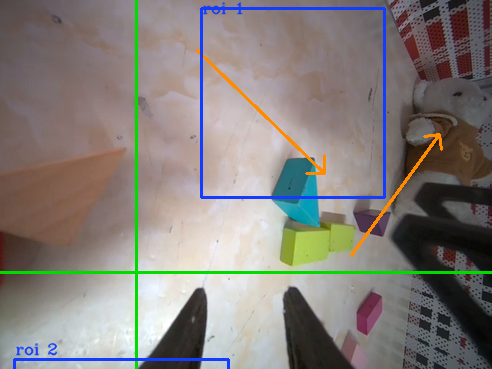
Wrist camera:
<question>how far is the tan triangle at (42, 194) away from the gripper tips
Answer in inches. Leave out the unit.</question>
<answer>3.4</answer>
